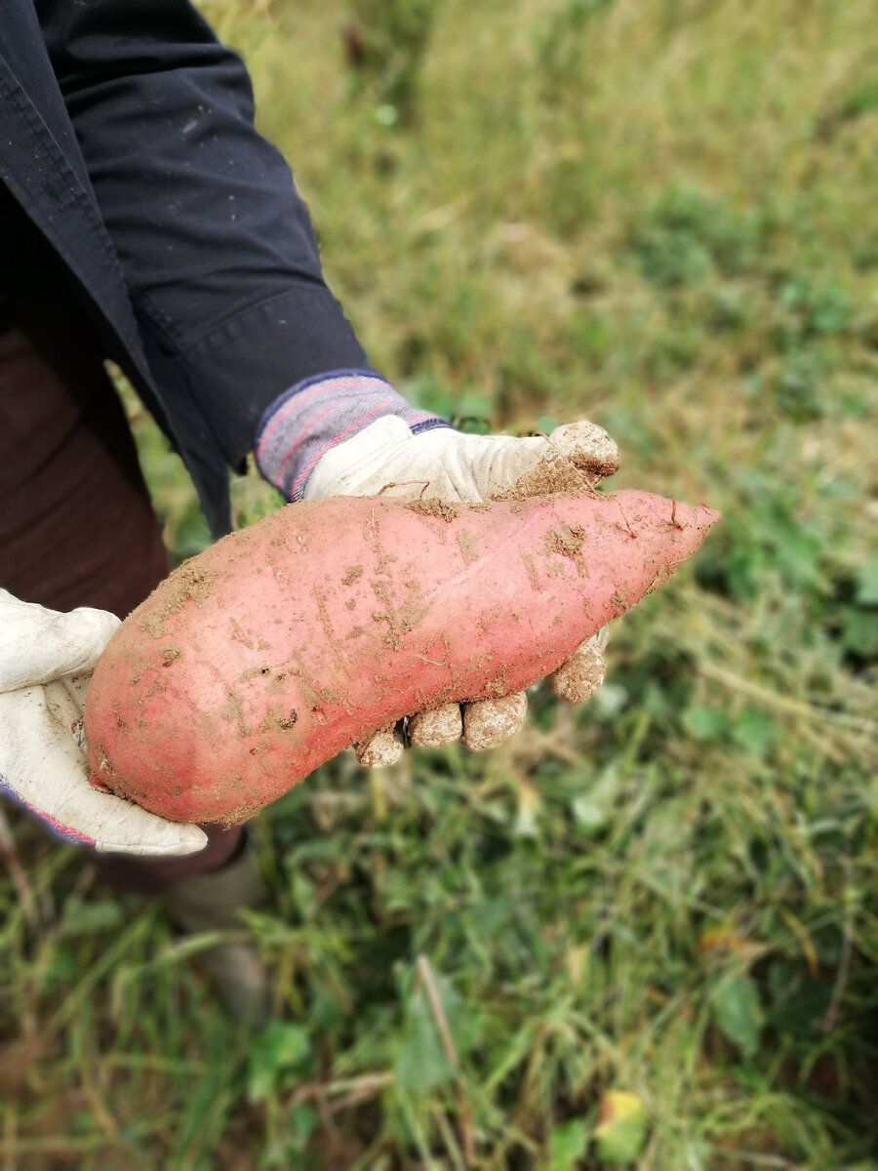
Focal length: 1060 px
- If you measured straight from the sweet potato at [357, 632] to the white work glove at [470, 482] with a ruler, what would you get (inches)? Leave out the unit.
= 3.3
- If you measured straight from the point at [463, 447] to the point at [310, 554] with a ruler, what would you get (inches)? Leave out the unit.
= 3.3
- If you measured straight from the point at [521, 655] to the point at [25, 414] with a ruler, what would you get (inches)? Leave out the unit.
= 9.4
